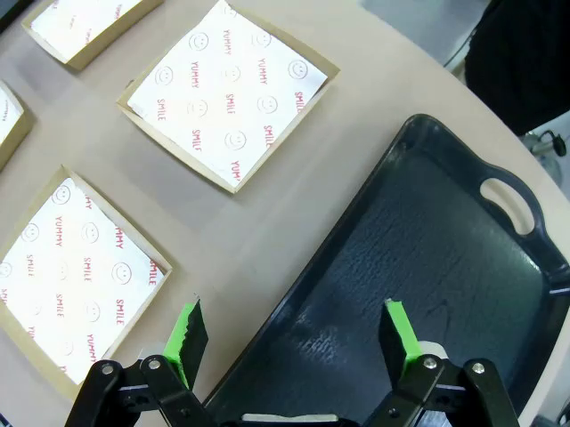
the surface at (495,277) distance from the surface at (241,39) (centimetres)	34
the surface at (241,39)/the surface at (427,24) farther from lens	surface at (427,24)
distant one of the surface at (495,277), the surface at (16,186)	surface at (495,277)
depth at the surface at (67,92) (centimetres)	25
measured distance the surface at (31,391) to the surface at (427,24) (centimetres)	146
